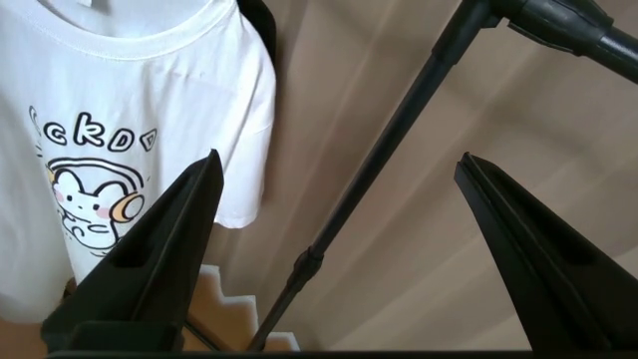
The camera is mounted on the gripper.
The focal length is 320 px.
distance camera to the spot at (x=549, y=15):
7.7 in.
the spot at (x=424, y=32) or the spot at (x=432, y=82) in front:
The spot at (x=432, y=82).
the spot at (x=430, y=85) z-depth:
9.9 in.
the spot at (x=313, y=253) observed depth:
16.3 in.
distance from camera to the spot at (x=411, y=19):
17.7 in.
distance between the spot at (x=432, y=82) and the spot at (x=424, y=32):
9.7 in.
